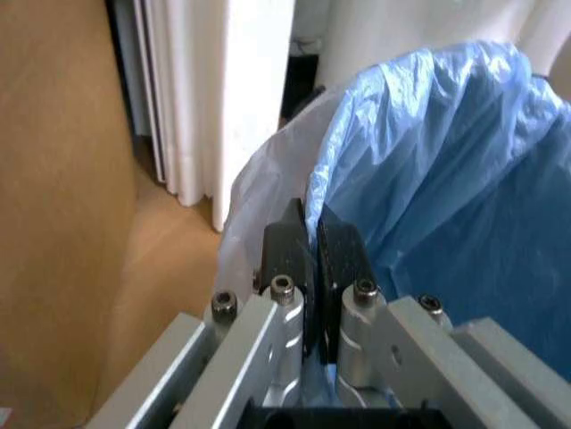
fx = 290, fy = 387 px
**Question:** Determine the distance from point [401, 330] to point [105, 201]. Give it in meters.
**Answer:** 0.450 meters or so.

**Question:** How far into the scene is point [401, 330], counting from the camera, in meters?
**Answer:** Looks like 0.069 meters.

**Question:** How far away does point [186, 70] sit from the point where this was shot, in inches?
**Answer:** Depth: 17.3 inches.

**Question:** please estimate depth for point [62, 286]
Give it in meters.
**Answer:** Approximately 0.313 meters.

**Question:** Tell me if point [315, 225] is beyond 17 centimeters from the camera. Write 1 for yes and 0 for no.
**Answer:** 0

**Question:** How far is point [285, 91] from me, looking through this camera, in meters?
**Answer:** It's 0.814 meters away.

